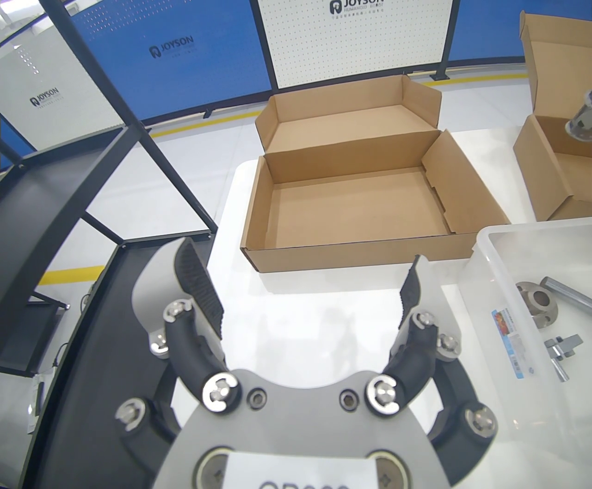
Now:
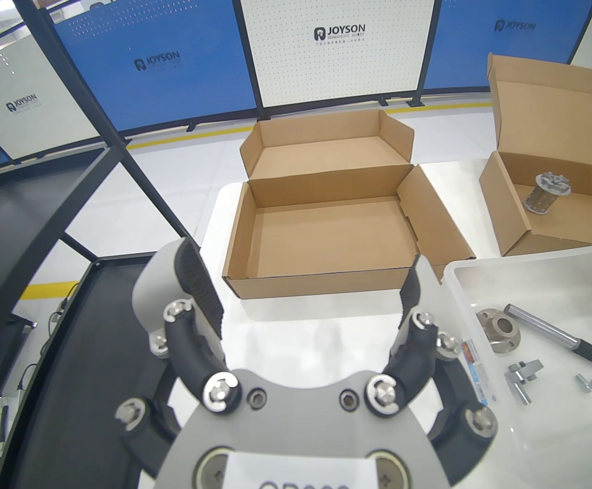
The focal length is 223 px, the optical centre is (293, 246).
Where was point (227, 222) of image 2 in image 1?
[244, 199]
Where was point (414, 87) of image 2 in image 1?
[438, 59]
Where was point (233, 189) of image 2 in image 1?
[250, 166]
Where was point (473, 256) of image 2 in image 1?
[509, 223]
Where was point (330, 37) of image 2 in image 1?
[347, 9]
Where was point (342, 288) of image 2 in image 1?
[363, 260]
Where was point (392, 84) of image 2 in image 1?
[414, 56]
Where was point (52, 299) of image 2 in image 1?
[84, 282]
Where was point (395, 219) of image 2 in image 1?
[420, 190]
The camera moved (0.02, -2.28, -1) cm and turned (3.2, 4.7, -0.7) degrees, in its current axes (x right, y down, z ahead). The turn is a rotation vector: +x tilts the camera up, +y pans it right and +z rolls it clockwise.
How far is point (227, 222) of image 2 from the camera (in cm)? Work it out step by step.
Same point in image 1: (244, 199)
Lens distortion: small
Corrected for the turn = (244, 199) rotated by (-3.2, -4.7, 0.7) degrees = (226, 210)
Shift in y = 210 - 222 = -12 px
Pixels from centre = 210 - 246 = -36 px
Depth = (focal length * move down - pixels from centre * move ahead) / shift = (223 * (-2.28) - (-36) * (-1)) / (-12) = (-508.44 - 36) / (-12) = -544.44 / (-12) = 45.4 cm
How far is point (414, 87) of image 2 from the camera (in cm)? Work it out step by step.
Same point in image 1: (438, 59)
Lens distortion: too large to triangulate
Estimated depth: about 183.9 cm
